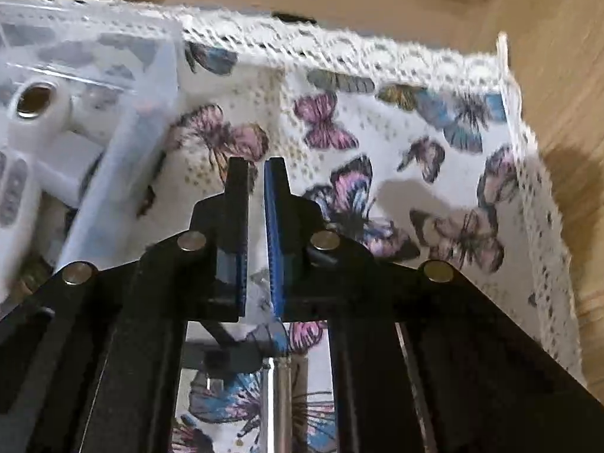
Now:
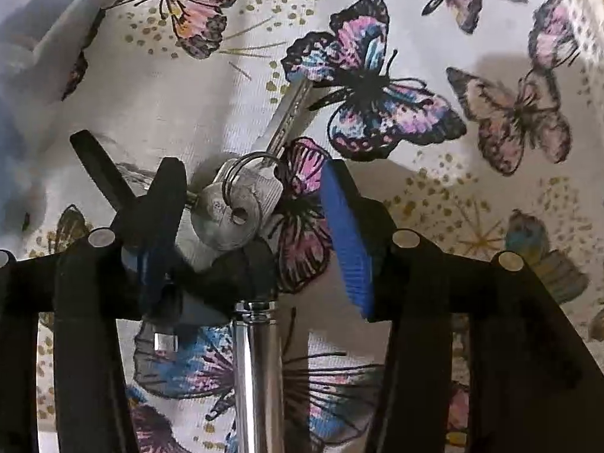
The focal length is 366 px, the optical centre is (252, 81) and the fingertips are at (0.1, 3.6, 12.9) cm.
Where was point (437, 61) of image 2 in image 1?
[403, 205]
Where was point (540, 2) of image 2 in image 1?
[493, 151]
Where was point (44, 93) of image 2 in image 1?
[125, 216]
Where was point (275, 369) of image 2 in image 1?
[287, 400]
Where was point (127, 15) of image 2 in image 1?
[185, 160]
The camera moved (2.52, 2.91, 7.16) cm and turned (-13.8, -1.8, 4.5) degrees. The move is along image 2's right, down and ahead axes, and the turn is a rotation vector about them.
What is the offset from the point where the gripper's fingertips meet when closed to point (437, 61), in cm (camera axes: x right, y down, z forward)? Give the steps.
Match in image 1: (403, 205)
Lens distortion: too large to triangulate
Depth by eye: about 15.3 cm
Right of the camera: about 8.5 cm
Down from the camera: about -0.9 cm
Offset = (right, down, depth) - fingertips = (8.5, -0.9, 15.3) - (0.1, 3.6, 12.9) = (8.4, -4.5, 2.4) cm
If I closed now, would that point be between the fingertips? no
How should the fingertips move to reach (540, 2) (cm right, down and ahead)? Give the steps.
Match in image 1: (493, 151)
Lens distortion: too large to triangulate
Depth by eye: about 16.5 cm
Right of the camera: about 17.3 cm
Down from the camera: about -4.8 cm
Offset = (right, down, depth) - fingertips = (17.3, -4.8, 16.5) - (0.1, 3.6, 12.9) = (17.2, -8.4, 3.6) cm
If I closed now, would that point be between the fingertips? no
